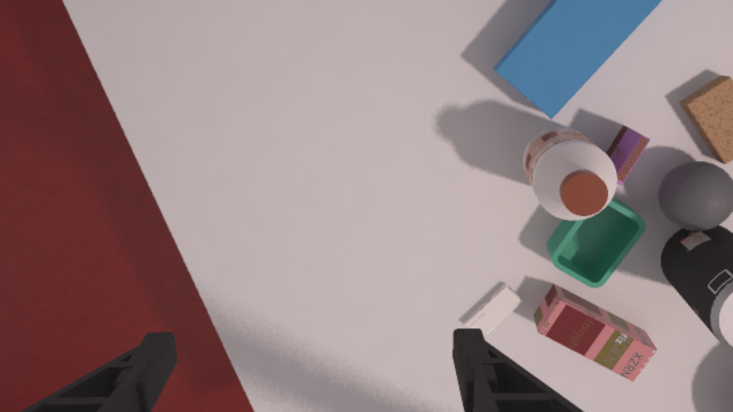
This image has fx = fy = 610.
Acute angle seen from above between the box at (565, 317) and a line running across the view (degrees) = 26
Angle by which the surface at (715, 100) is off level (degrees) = 0
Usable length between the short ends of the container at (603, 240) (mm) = 63
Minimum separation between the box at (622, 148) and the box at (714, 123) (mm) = 41
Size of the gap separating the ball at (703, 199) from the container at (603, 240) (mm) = 17
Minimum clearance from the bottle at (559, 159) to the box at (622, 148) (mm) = 5
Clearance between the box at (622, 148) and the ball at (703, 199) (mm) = 37
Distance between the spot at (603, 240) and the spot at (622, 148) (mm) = 93
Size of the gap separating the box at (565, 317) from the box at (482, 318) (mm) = 17
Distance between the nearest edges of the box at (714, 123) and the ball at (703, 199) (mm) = 6
